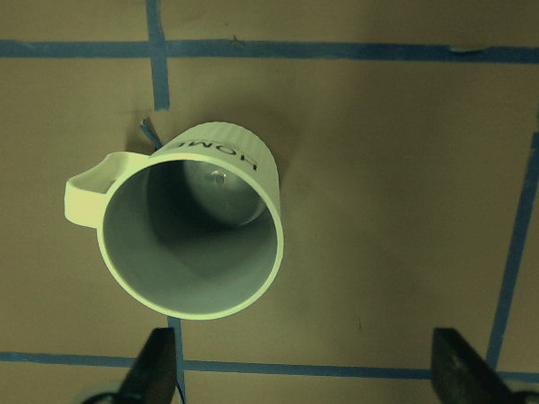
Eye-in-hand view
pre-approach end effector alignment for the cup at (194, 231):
left 2.5 inches and up 0.6 inches
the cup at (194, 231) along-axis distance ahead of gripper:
4.9 inches
